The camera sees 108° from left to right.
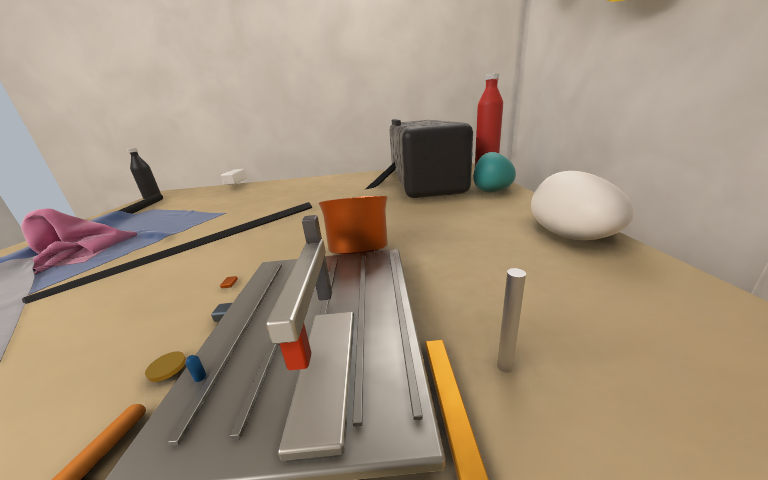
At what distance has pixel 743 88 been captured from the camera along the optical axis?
0.83 metres

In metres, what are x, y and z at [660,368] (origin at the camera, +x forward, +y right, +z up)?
(0.293, 0.287, -0.133)

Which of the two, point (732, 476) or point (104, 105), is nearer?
point (732, 476)

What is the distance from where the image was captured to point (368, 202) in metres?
0.51

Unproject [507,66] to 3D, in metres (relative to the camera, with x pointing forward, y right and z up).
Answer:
(2.010, 0.878, 1.234)

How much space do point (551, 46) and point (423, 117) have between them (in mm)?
854

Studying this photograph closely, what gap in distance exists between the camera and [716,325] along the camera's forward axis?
0.34 m

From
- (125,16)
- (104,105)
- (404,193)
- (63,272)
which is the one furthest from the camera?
(104,105)

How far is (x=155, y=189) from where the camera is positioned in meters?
1.28

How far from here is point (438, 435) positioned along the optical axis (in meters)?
0.22

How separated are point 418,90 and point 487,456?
2212mm

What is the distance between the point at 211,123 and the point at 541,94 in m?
2.28

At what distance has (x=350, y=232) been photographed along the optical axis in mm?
510

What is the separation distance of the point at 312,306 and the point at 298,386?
0.454 ft

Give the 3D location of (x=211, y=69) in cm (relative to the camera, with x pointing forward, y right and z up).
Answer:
(193.0, -117.8, 116.5)

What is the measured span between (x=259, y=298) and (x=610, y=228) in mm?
584

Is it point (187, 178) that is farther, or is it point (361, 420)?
point (187, 178)

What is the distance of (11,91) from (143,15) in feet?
3.61

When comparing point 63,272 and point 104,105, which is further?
point 104,105

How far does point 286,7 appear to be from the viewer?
1.81 meters

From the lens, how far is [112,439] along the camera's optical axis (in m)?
0.26

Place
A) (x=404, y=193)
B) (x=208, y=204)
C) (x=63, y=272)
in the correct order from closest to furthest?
(x=63, y=272), (x=404, y=193), (x=208, y=204)

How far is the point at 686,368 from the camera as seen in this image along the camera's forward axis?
291 mm
